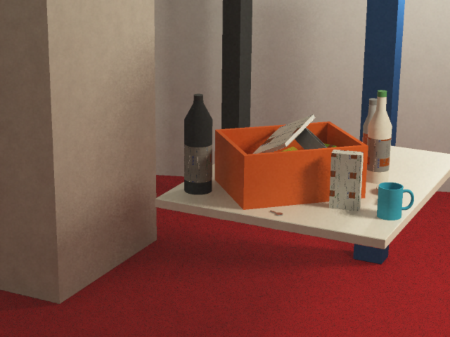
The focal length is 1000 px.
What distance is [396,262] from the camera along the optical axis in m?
4.580

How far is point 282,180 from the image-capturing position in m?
3.011

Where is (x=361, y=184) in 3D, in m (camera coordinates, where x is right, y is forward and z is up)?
(0.424, 3.098, -0.051)

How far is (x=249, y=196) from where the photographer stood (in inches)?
117.89

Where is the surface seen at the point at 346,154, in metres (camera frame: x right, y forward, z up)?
(0.360, 2.961, 0.043)

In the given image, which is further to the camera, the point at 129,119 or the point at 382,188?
the point at 129,119

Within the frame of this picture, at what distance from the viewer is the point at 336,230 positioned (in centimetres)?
284.7

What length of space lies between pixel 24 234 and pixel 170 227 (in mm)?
1037

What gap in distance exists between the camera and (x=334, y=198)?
9.880 ft

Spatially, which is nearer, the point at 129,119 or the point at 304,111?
the point at 129,119

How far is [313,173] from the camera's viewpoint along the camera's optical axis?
3.036 metres

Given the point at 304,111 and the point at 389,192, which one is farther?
the point at 304,111

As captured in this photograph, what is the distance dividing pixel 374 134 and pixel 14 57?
58.94 inches

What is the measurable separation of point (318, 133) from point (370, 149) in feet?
0.637

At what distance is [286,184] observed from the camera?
302.0 cm

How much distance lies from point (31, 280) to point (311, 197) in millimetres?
1580

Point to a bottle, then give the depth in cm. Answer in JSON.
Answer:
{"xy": [379, 142], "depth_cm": 320.9}

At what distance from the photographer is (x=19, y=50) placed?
3861mm
